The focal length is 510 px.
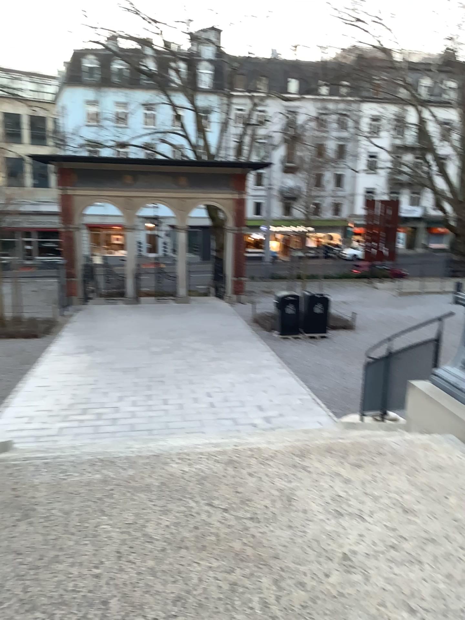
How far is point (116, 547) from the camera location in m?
2.38

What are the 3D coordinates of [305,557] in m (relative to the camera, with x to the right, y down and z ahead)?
(0.34, 1.16, 2.35)

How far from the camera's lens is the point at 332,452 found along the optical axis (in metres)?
3.35

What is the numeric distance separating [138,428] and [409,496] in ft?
6.18

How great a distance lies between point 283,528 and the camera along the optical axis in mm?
2559

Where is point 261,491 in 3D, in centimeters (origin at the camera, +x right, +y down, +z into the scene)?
(17, 106, 289)

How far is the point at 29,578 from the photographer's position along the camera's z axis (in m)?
2.18

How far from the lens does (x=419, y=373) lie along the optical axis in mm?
4535

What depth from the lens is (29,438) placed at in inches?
140

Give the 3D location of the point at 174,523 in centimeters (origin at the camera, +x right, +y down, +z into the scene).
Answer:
(-29, 110, 258)

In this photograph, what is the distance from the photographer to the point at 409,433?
12.2 ft

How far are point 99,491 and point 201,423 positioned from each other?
117 cm

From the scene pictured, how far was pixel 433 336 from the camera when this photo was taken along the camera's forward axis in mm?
4676

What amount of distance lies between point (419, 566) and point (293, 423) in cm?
183

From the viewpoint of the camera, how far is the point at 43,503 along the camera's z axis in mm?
2734

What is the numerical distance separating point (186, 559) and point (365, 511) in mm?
998
